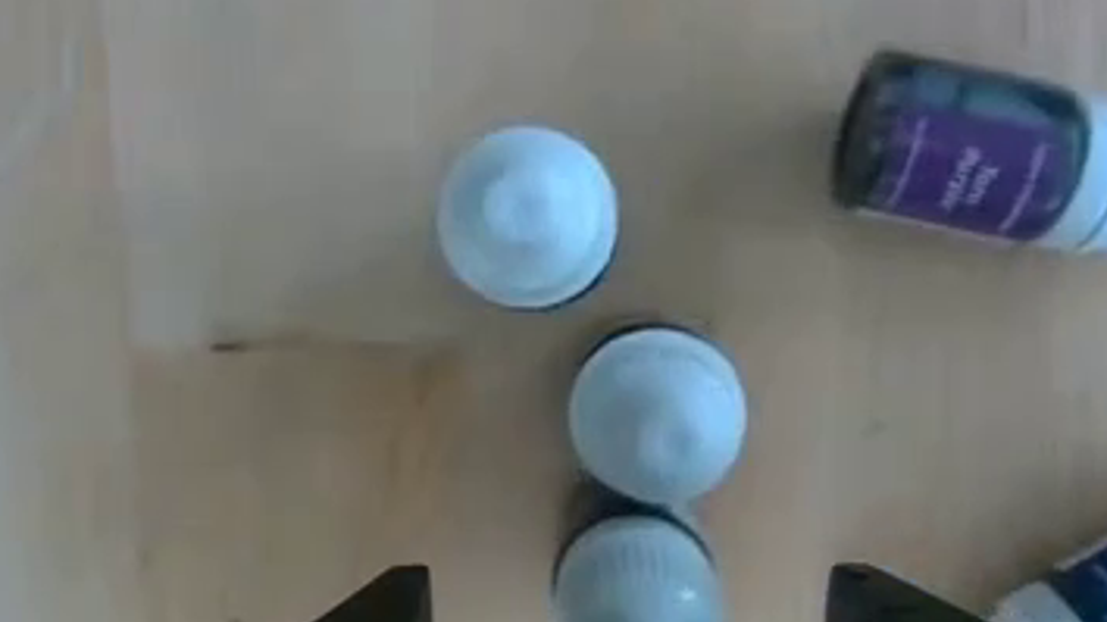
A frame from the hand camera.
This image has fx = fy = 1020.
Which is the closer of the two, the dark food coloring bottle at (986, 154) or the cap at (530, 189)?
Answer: The cap.
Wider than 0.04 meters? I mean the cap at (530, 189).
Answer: No.
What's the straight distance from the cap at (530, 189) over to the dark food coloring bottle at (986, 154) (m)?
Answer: Approximately 0.055 meters.
